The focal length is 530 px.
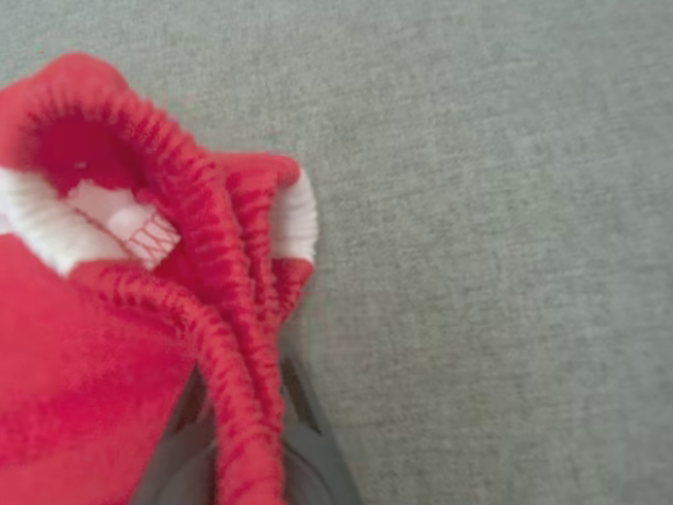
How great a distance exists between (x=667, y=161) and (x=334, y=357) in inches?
3.04

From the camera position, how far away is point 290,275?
109 mm

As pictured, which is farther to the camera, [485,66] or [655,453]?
[485,66]

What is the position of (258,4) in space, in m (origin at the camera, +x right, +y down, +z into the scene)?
(-0.023, -0.071, 0.161)

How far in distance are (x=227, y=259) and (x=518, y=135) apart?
0.231 ft

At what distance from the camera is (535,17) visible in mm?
140

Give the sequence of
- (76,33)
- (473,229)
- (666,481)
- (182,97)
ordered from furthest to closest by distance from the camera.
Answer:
(76,33), (182,97), (473,229), (666,481)

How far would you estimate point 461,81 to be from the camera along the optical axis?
0.440ft

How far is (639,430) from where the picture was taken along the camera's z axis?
0.093 m

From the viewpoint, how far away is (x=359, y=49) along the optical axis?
14.5 centimetres

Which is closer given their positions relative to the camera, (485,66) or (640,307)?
(640,307)

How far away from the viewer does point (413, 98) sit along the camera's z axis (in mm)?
134

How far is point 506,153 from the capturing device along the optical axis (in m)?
0.123

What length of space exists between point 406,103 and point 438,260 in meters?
0.042

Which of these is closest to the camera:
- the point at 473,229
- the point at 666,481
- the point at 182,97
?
the point at 666,481

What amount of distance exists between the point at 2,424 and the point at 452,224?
0.345 ft

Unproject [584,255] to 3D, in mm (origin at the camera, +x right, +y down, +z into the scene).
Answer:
(48, 1, 109)

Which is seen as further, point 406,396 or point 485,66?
point 485,66

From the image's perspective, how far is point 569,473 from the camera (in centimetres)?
9.1

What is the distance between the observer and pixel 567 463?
9.2 cm

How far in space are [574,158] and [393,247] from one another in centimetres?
4.2

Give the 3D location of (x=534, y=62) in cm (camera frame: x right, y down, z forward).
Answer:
(4.5, -4.3, 13.3)
